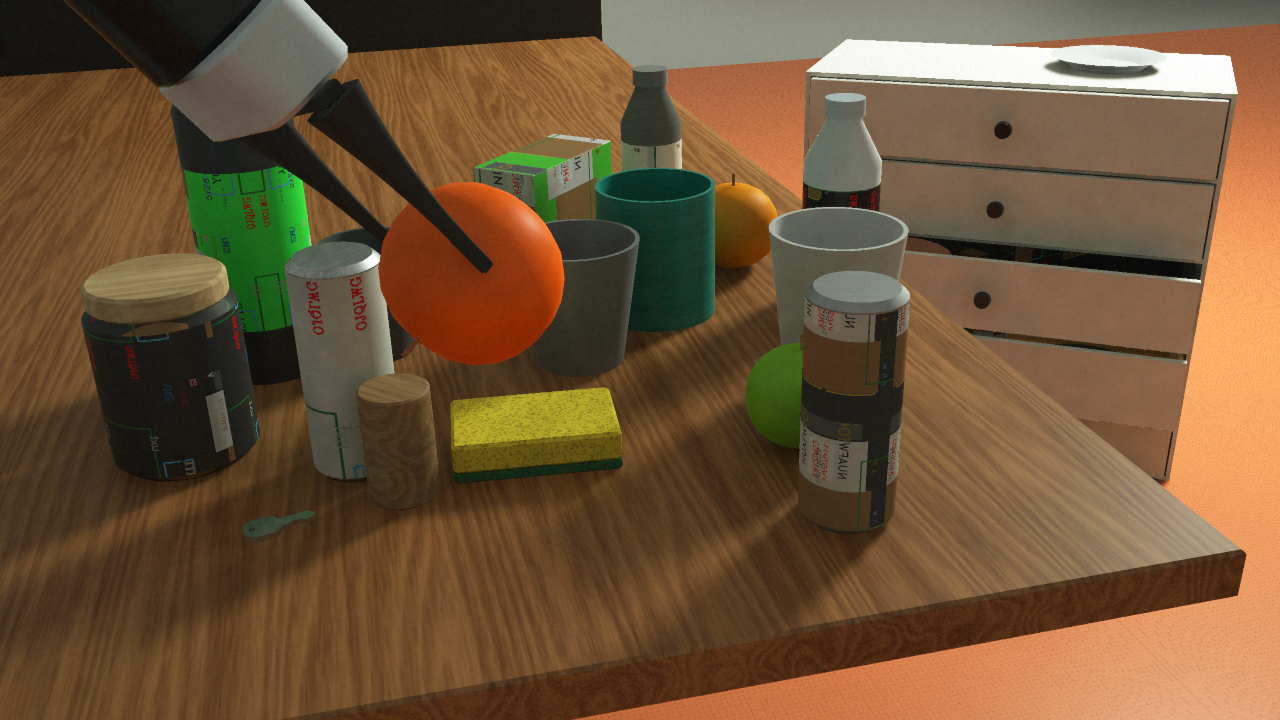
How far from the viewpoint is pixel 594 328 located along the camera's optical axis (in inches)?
32.83

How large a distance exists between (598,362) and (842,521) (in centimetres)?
25.1

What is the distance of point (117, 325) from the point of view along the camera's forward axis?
0.692m

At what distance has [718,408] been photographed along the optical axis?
0.804 meters

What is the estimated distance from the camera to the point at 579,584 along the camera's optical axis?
0.628m

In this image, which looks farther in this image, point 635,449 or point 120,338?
point 635,449

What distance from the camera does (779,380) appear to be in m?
0.722

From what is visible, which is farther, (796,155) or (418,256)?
(796,155)

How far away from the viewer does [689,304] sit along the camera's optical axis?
0.919m

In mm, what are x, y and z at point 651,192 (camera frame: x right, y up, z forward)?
(9, 131, 966)

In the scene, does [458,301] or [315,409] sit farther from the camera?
[315,409]

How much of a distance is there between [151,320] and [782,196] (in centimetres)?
68.8

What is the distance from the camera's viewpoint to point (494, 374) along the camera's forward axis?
2.821ft

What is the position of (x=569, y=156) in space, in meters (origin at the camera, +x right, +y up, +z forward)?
(-0.062, 0.179, 1.085)

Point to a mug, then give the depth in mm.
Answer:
[666, 243], 893 mm

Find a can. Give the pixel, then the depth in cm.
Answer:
[338,346], 68.7 cm

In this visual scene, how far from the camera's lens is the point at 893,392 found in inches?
24.87

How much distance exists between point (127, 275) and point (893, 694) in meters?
1.175

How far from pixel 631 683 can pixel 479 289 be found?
0.201 m
